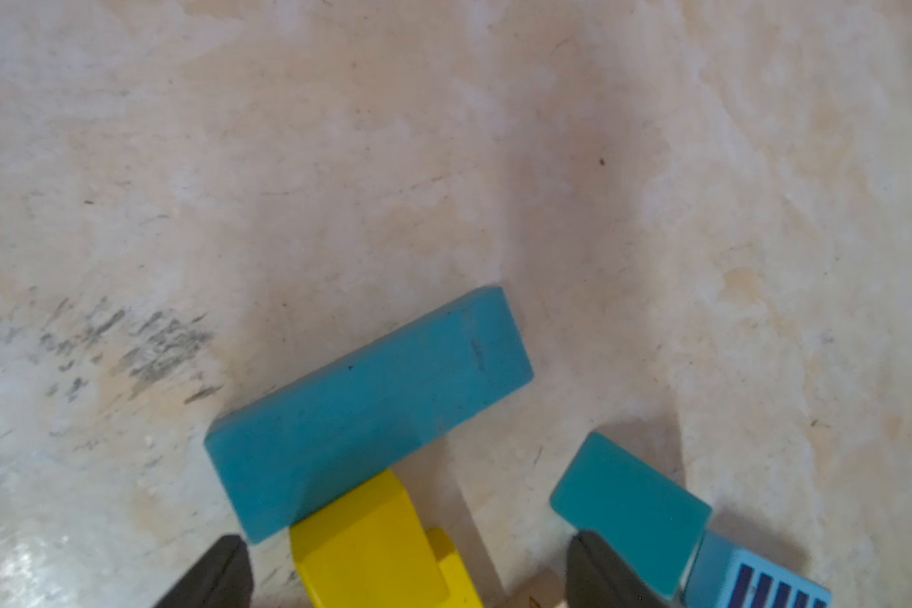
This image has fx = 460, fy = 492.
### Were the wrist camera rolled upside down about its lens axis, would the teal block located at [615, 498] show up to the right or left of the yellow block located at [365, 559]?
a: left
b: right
a

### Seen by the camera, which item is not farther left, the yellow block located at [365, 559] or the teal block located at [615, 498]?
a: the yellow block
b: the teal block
b

